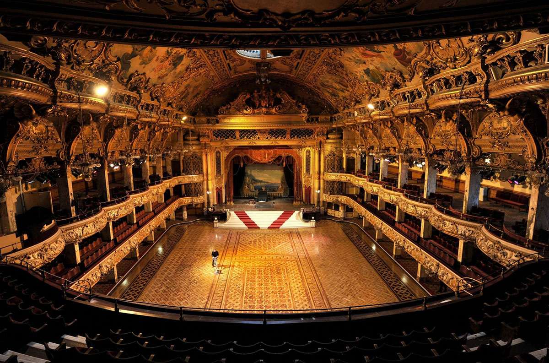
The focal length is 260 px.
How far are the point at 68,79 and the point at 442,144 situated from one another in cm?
1332

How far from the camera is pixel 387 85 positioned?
1184 centimetres

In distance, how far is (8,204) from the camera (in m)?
7.59

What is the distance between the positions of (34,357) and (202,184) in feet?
57.2

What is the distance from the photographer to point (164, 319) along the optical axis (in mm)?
5027

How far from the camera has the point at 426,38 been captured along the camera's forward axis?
7.72 ft

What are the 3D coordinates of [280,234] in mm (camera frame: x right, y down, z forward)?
(416, 3543, 17578)

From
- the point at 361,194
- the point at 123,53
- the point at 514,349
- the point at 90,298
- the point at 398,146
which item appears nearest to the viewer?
the point at 514,349

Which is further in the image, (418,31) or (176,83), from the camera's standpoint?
(176,83)

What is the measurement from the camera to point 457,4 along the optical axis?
2.04m

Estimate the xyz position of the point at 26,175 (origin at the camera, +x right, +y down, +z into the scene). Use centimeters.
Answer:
(-750, -18, 789)

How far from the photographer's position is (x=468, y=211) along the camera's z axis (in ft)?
32.7

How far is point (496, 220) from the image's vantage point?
8.48 m

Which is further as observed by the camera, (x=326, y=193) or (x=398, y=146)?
(x=326, y=193)

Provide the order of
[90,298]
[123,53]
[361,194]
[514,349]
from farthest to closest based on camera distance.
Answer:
[361,194] → [123,53] → [90,298] → [514,349]

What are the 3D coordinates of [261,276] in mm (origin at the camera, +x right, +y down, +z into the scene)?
(-619, 4366, 11977)

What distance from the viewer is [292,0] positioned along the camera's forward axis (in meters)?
2.09

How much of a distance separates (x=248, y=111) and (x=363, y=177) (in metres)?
9.78

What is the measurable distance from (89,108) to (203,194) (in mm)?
13486

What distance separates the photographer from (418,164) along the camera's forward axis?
12383 mm

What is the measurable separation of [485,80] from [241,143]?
638 inches

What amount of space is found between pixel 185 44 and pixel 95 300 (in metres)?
6.10

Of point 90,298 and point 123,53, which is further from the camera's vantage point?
point 123,53
